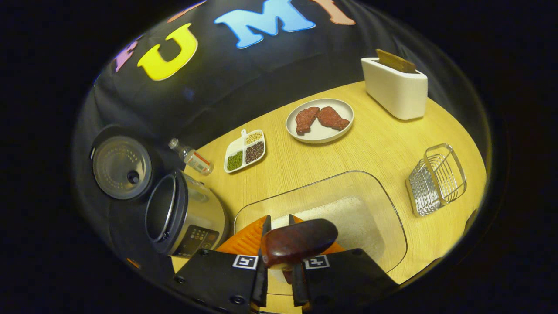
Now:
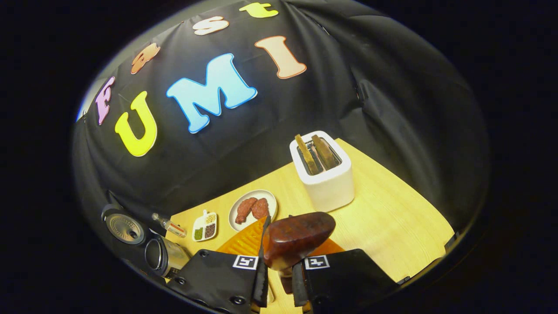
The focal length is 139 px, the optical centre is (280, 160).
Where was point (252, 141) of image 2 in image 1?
[307, 62]
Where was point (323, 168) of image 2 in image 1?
[405, 73]
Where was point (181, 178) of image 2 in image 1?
[213, 99]
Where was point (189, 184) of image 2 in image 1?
[223, 106]
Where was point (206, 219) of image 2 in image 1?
[247, 140]
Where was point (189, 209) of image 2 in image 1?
[217, 138]
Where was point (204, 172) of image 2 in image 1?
[246, 90]
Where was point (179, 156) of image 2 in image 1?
[217, 72]
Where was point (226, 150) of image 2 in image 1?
[277, 67]
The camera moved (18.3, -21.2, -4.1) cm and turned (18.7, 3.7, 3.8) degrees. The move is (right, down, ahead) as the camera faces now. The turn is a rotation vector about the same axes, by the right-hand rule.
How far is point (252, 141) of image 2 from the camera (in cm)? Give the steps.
Same point in image 1: (307, 62)
Lens distortion: too large to triangulate
Depth by eye ≈ 62.1 cm
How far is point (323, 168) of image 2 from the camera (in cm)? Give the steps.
Same point in image 1: (405, 73)
Lens distortion: too large to triangulate
Depth by eye ≈ 28.3 cm
